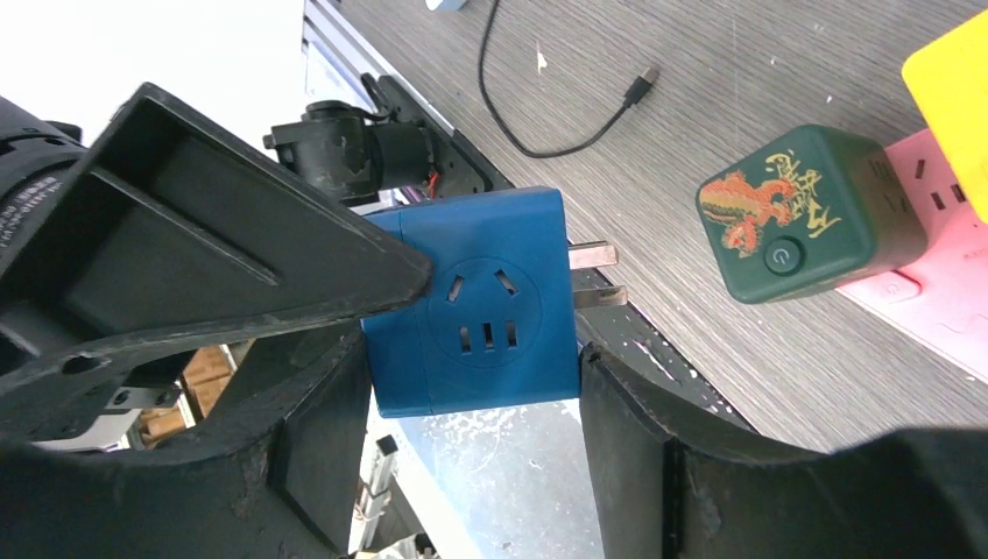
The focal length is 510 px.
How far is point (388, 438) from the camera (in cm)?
78.3
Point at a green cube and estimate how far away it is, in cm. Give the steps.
Position in the image: (811, 221)
Edge pixels: (779, 137), (835, 286)
Size in the image = sqrt((835 - 779)^2 + (286 - 137)^2) = 159 px
Real size ≈ 5.9 cm
Distance = focal length * real size / size in the image = 510 * 5.9 / 159 = 18.9 cm
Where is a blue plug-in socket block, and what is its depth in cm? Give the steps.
Position in the image: (471, 349)
Edge pixels: (455, 198), (479, 408)
Size in the image = sqrt((479 - 455)^2 + (408 - 198)^2) = 211 px
Real size ≈ 5.8 cm
Distance = focal length * real size / size in the image = 510 * 5.8 / 211 = 14.0 cm
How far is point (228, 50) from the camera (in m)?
0.620
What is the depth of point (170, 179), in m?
0.122
